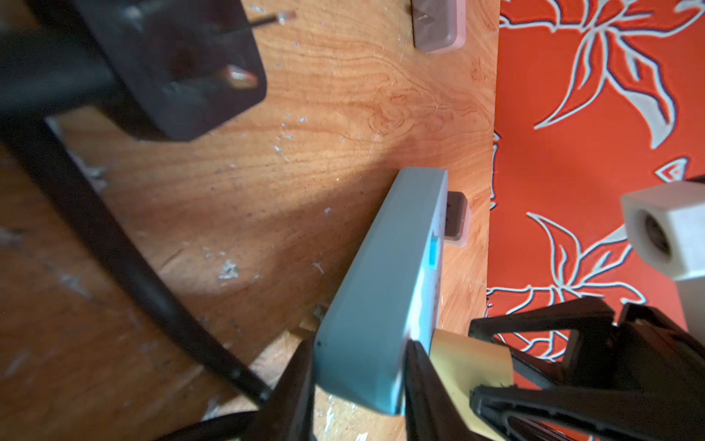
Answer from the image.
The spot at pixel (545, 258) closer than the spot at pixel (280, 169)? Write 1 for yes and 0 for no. 0
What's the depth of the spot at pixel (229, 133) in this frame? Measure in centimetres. 7.6
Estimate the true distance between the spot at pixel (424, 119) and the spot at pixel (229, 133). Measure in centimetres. 16.4
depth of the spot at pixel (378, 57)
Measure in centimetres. 13.9
